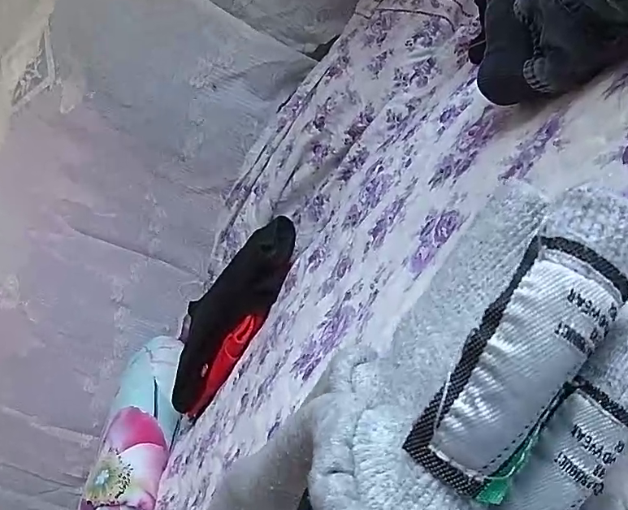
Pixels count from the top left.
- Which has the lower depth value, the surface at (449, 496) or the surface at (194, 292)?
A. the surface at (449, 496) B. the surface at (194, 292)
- A
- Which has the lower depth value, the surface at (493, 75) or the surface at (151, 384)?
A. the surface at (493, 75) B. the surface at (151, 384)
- A
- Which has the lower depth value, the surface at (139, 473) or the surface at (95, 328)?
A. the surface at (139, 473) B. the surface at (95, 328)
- A
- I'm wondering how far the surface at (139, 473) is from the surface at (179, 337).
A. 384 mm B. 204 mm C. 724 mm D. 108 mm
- A
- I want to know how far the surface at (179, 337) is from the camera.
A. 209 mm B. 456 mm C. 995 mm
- C
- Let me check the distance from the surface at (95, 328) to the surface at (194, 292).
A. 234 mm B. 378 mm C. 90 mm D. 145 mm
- A
